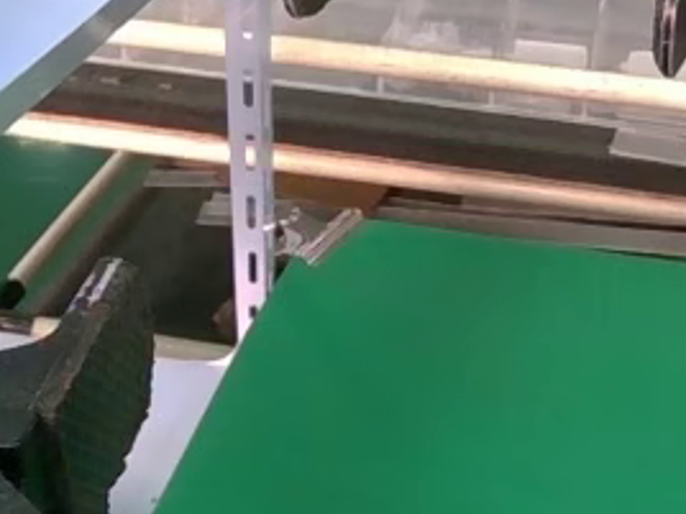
Along the camera's viewing axis, the point at (505, 448) is 66 centimeters out.
Along the camera's viewing axis, the point at (121, 129) is 106 centimeters out.
Along the camera's viewing axis, the point at (636, 88) is 92 centimeters out.
Along the camera's viewing axis, the point at (154, 187) is 171 centimeters out.
Along the camera's viewing axis, the point at (83, 228) is 160 centimeters out.
Along the camera's viewing axis, the point at (413, 405) is 69 centimeters out.
The depth at the point at (234, 387) is 70 centimeters.
